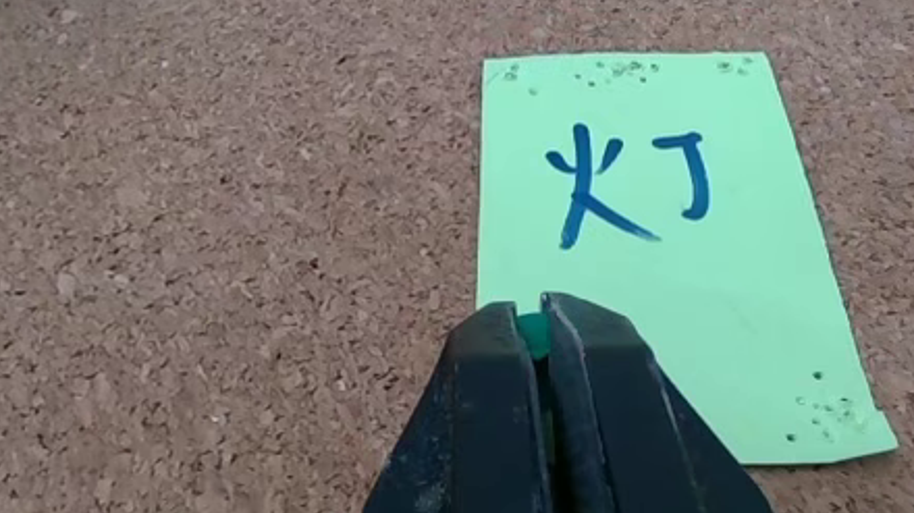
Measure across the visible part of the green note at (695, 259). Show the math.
Physical size ≈ 5.0 cm
Opposite edges: (478, 259), (827, 259)
Size in the image = 827 - 478 = 349 px
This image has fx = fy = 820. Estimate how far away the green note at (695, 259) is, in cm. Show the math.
Distance = focal length * physical size / size in the image = 820 * 5.0 / 349 = 11.7 cm
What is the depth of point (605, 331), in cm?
8.7
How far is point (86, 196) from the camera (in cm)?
13.0
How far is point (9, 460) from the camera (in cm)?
10.4
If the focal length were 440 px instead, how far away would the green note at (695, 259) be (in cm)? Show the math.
Distance = focal length * physical size / size in the image = 440 * 5.0 / 349 = 6.3 cm
